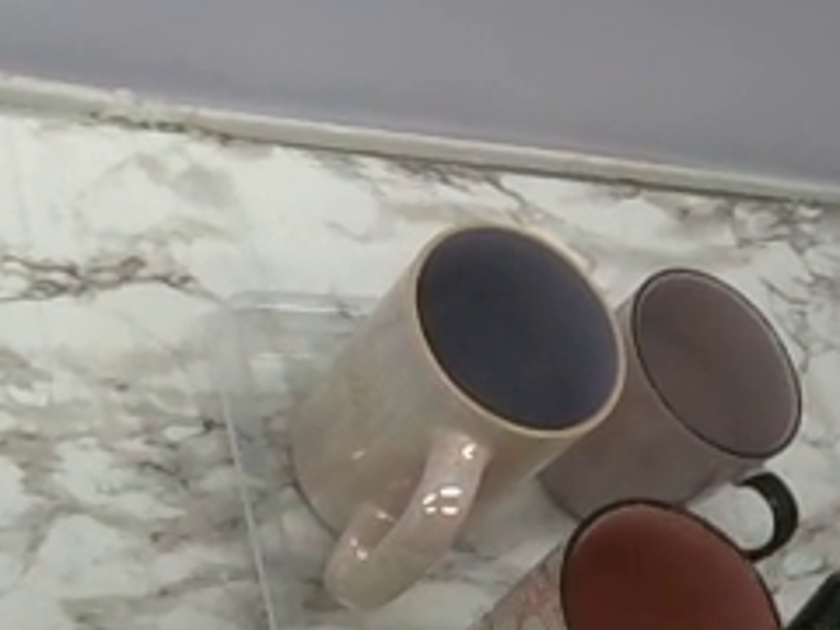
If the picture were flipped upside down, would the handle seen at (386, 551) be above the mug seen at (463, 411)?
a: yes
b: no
a: yes
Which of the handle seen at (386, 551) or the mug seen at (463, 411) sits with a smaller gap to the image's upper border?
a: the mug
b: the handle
a: the mug
